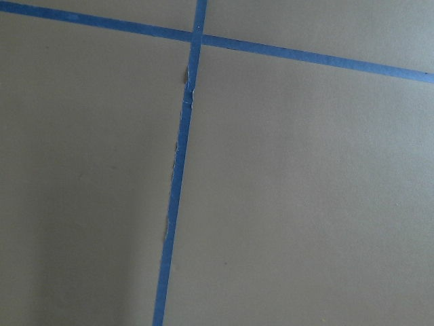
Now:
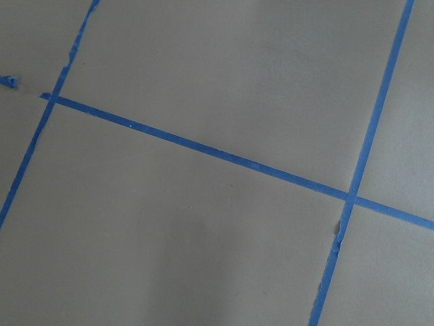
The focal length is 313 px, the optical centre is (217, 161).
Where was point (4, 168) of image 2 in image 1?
out of view
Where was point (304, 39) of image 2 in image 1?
out of view
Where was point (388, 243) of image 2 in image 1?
[245, 82]
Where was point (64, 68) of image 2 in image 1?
out of view
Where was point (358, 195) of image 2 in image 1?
[204, 32]
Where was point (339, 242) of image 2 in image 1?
[191, 92]
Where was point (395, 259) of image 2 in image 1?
[255, 99]
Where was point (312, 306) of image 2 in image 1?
[172, 169]
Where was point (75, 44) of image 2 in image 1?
out of view
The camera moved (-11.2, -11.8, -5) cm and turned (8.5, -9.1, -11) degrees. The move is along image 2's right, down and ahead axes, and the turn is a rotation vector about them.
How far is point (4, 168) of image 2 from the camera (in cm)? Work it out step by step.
In image 1: out of view, so can't triangulate
Estimated depth ≈ 40.9 cm
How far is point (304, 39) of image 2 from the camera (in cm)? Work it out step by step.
In image 1: out of view, so can't triangulate
Estimated depth ≈ 41.1 cm
